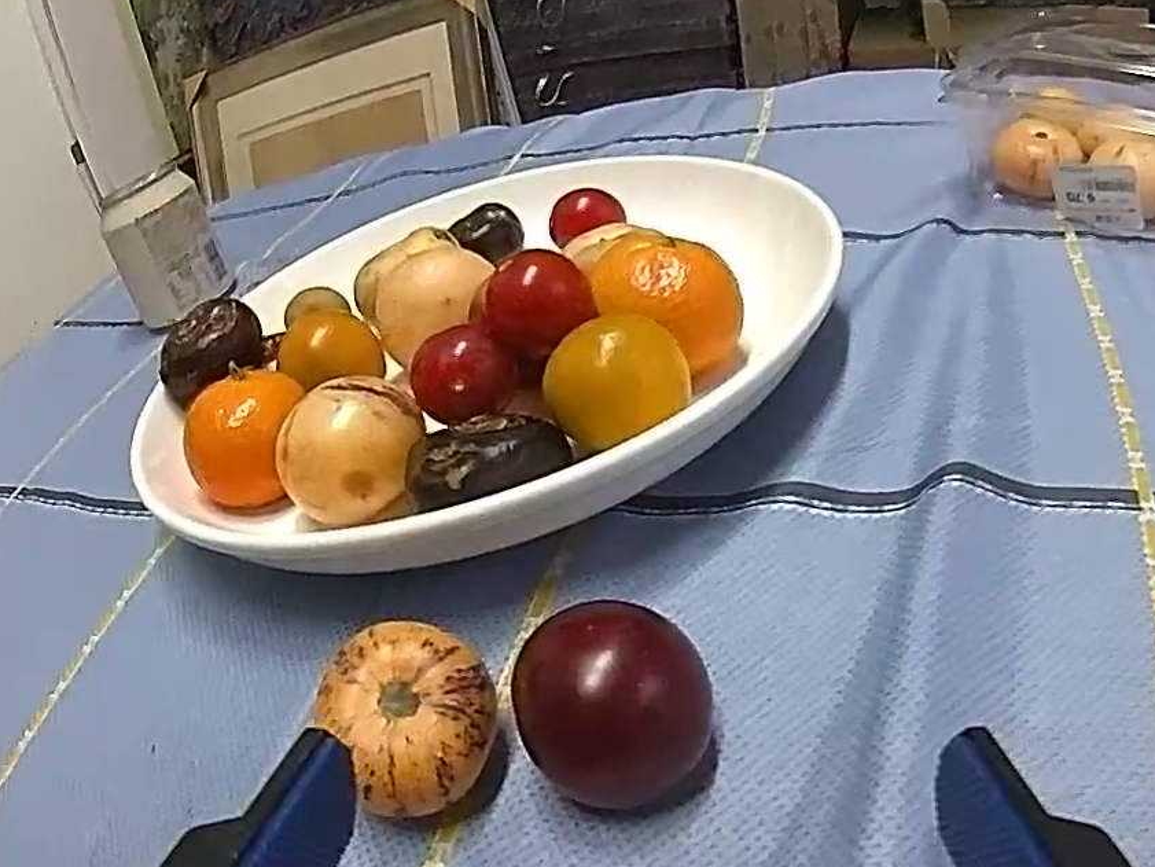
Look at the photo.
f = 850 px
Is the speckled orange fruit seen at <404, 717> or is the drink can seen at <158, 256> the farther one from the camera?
the drink can
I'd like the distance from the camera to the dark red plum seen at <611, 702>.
14.5 centimeters
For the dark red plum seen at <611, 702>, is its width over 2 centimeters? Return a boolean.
true
